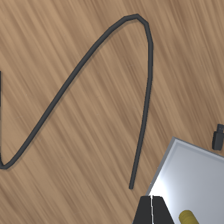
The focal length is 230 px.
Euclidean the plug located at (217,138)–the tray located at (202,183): 3 in
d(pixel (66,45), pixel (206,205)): 12 in
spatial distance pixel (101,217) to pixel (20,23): 11 in
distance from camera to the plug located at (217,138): 13 in
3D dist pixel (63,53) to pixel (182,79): 6 in
